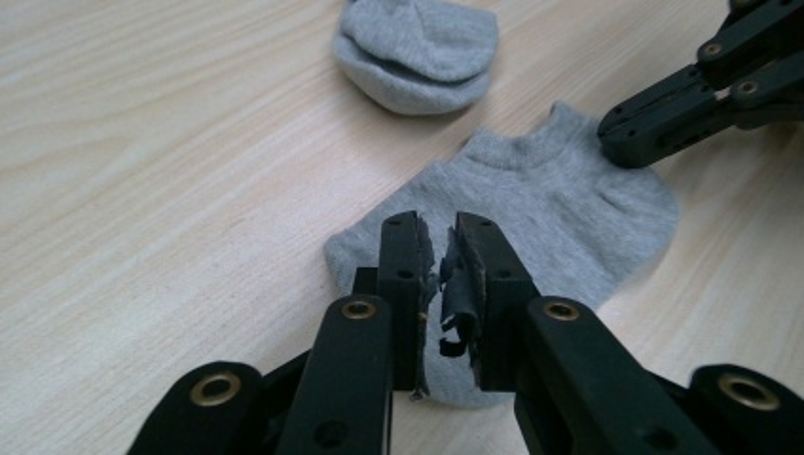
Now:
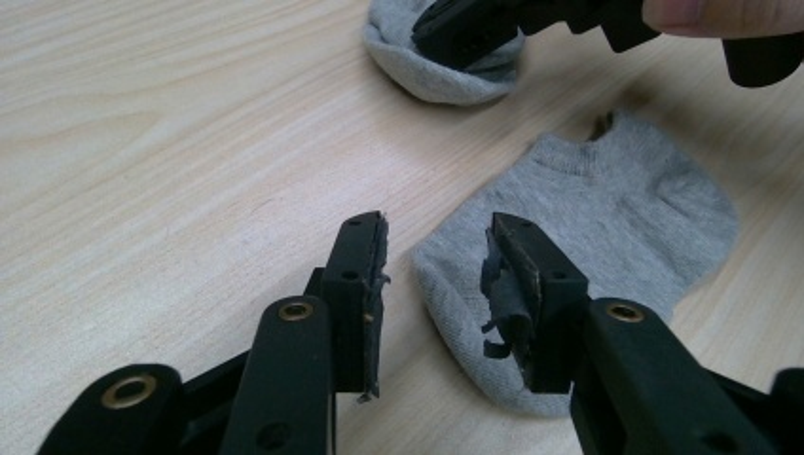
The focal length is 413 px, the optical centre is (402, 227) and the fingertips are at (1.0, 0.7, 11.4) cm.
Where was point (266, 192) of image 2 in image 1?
[236, 212]
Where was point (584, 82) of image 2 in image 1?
[560, 81]
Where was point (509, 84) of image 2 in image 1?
[480, 92]
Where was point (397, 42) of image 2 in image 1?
[373, 49]
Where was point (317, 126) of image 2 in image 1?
[288, 142]
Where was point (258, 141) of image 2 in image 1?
[228, 160]
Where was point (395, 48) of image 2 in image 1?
[363, 65]
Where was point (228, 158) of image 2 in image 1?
[198, 180]
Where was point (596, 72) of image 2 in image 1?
[572, 70]
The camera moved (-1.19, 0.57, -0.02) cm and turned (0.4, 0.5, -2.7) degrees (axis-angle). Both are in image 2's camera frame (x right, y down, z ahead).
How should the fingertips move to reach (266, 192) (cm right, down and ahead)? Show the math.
Match in image 1: (236, 212)
Lens distortion: small
Without the rotation = (236, 212) rotated by (-0.4, -0.5, 2.7) degrees = (233, 207)
Disparity in x = 233 - 266 = -33 px
Pixels from centre = 233 - 402 = -169 px
Depth = (focal length * move right - pixels from centre * move ahead) / disparity = (413 * (-1.19) - (-169) * (-0.02)) / (-33) = (-491.47 - 3.38) / (-33) = -494.85 / (-33) = 15.0 cm
Right of the camera = (x - centre x) * depth / focal length = (266 - 402) * 15.0 / 413 = -4.9 cm
Down from the camera = (y - centre y) * depth / focal length = (192 - 227) * 15.0 / 413 = -1.3 cm
Offset = (right, down, depth) - fingertips = (-4.9, -1.3, 15.0) - (1.0, 0.7, 11.4) = (-5.9, -2.0, 3.6) cm
Between the fingers? no
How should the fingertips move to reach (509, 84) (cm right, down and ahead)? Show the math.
Match in image 1: (480, 92)
Lens distortion: small
Without the rotation = (480, 92) rotated by (-0.4, -0.5, 2.7) degrees = (482, 99)
Disparity in x = 482 - 509 = -27 px
Pixels from centre = 482 - 402 = 80 px
Depth = (focal length * move right - pixels from centre * move ahead) / disparity = (413 * (-1.19) - 80 * (-0.02)) / (-27) = (-491.47 - (-1.6)) / (-27) = -489.87 / (-27) = 18.1 cm
Right of the camera = (x - centre x) * depth / focal length = (509 - 402) * 18.1 / 413 = 4.7 cm
Down from the camera = (y - centre y) * depth / focal length = (84 - 227) * 18.1 / 413 = -6.3 cm
Offset = (right, down, depth) - fingertips = (4.7, -6.3, 18.1) - (1.0, 0.7, 11.4) = (3.7, -7.0, 6.7) cm
Between the fingers? no
